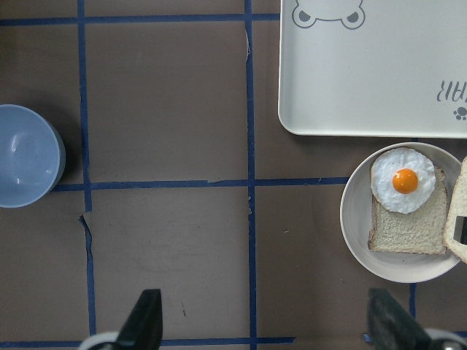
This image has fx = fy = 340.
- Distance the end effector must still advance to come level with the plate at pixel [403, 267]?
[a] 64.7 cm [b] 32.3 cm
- [b]
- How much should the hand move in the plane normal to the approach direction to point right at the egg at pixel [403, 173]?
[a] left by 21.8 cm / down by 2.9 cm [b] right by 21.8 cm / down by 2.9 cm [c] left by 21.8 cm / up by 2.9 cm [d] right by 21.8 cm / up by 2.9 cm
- [d]
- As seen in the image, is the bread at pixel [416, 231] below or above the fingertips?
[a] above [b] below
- [a]
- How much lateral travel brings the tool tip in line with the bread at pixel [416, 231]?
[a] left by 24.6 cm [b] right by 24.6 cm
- [b]
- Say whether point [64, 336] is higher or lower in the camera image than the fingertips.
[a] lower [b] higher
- [a]
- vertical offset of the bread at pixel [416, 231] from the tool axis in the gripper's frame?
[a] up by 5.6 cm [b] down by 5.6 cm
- [b]
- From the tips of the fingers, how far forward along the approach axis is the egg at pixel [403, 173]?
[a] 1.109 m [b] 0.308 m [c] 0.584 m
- [b]
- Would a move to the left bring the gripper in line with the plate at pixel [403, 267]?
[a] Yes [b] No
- [b]
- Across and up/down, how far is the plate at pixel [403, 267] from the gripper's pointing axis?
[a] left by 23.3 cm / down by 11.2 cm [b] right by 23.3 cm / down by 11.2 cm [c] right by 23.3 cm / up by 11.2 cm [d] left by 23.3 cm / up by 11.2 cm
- [b]
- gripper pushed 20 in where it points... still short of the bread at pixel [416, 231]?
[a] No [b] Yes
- [a]
